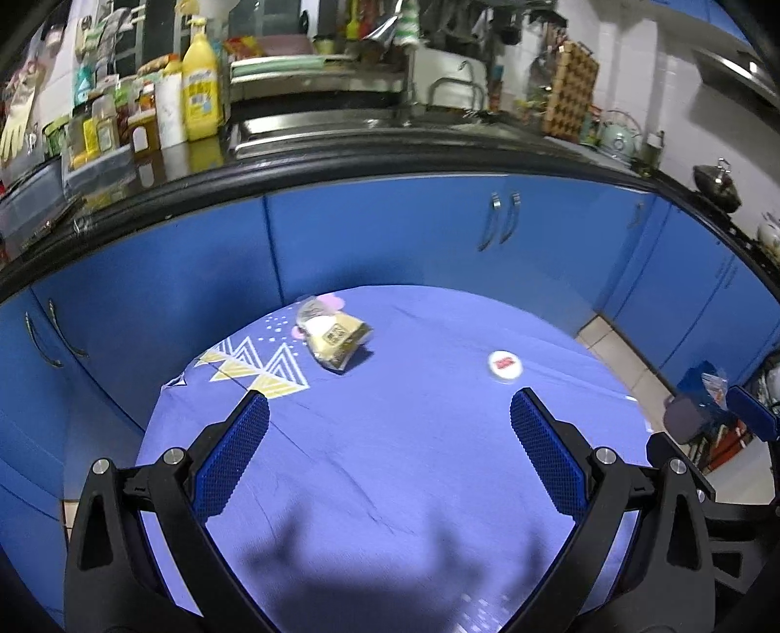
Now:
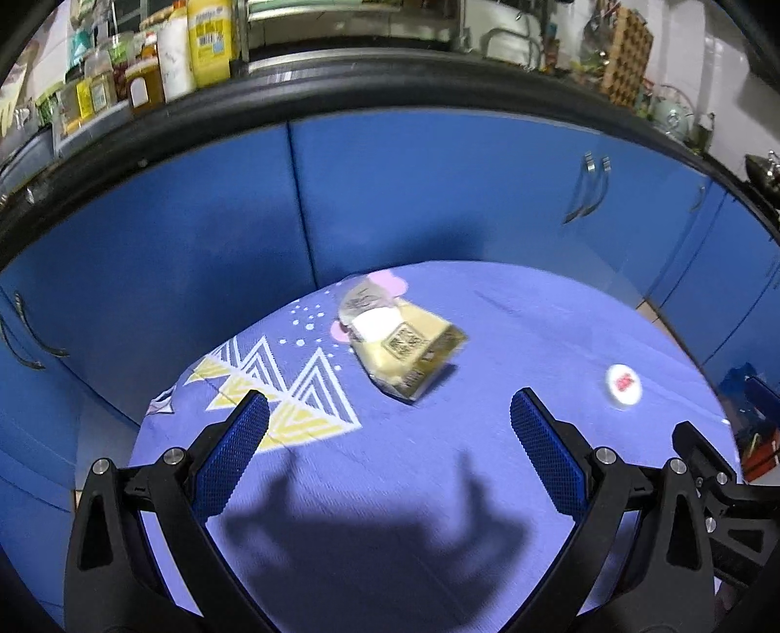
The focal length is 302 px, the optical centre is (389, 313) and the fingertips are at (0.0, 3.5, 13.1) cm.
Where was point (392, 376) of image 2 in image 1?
[328, 355]
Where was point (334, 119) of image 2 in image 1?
[299, 190]
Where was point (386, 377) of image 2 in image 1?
[324, 357]
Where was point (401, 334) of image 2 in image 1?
[334, 331]
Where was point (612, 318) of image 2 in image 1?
[504, 321]
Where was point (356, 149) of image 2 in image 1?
[310, 210]
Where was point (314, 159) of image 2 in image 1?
[281, 217]
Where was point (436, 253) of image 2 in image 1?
[367, 279]
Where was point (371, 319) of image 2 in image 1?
[316, 321]
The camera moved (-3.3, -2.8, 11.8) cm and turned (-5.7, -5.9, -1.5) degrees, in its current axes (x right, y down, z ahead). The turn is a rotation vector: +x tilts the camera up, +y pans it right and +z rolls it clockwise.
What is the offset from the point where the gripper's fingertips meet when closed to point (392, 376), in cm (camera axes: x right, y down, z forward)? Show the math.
Match in image 1: (328, 355)
Lens distortion: small
Without the rotation = (328, 355) rotated by (5.7, 5.9, 1.5) degrees = (360, 323)
Disparity in y = 323 - 376 = -53 px
Pixels from centre = 323 - 313 = 10 px
Depth = (focal length * move down - pixels from centre * move ahead) / disparity = (302 * (-2.8) - 10 * 11.8) / (-53) = (-845.6 - 118) / (-53) = -963.6 / (-53) = 18.2 cm
Right of the camera = (x - centre x) * depth / focal length = (392 - 389) * 18.2 / 302 = 0.2 cm
Down from the camera = (y - centre y) * depth / focal length = (376 - 313) * 18.2 / 302 = 3.8 cm
Offset = (right, down, depth) - fingertips = (0.2, 3.8, 18.2) - (0.0, 3.5, 13.1) = (0.2, 0.3, 5.1) cm
Would the fingertips close on that exact spot? no
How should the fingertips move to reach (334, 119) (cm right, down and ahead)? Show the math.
Match in image 1: (299, 190)
Lens distortion: too large to triangulate
Depth ≈ 18.3 cm
Right of the camera ≈ -4.0 cm
Down from the camera ≈ -14.2 cm
Offset = (right, down, depth) - fingertips = (-4.0, -14.2, 18.3) - (0.0, 3.5, 13.1) = (-4.0, -17.7, 5.2) cm
Would the fingertips close on that exact spot? no
